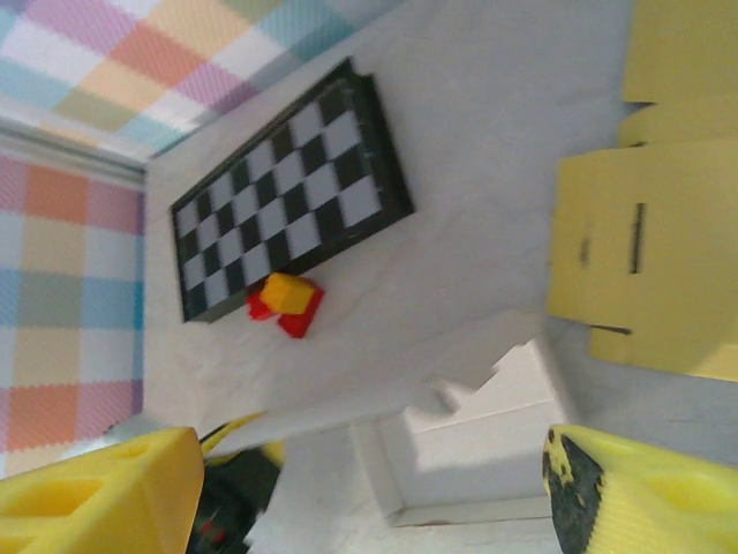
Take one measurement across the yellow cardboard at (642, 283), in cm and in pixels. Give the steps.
Physical size ≈ 15.3 cm
Opposite edges: (642, 148), (642, 365)
Size in pixels = 365 - 148 = 217 px
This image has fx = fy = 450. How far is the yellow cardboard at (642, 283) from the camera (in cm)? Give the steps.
Depth = focal length × physical size / size in pixels = 450 × 15.3 / 217 = 31.7 cm
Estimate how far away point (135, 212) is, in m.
0.838
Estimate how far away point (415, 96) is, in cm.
47.0
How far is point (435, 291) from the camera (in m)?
0.432
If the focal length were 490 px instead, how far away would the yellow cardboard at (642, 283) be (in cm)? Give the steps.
Depth = focal length × physical size / size in pixels = 490 × 15.3 / 217 = 34.5 cm
